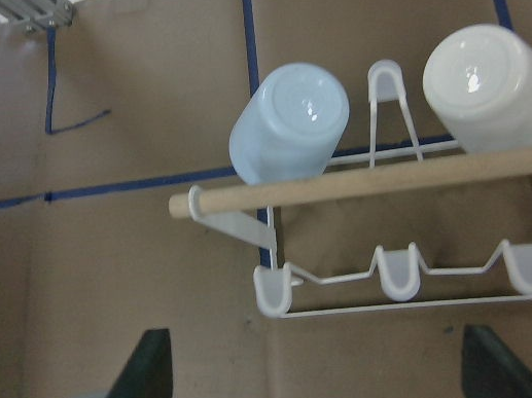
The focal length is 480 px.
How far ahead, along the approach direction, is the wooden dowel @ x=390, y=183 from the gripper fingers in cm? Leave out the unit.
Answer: 8.8
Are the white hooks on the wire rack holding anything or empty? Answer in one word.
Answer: Empty
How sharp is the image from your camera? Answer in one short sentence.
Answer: The image is somewhat soft and slightly blurry.
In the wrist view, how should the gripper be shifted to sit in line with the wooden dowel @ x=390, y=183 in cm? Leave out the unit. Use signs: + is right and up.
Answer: (4.5, 4.0)
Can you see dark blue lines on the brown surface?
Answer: Yes, dark blue lines.
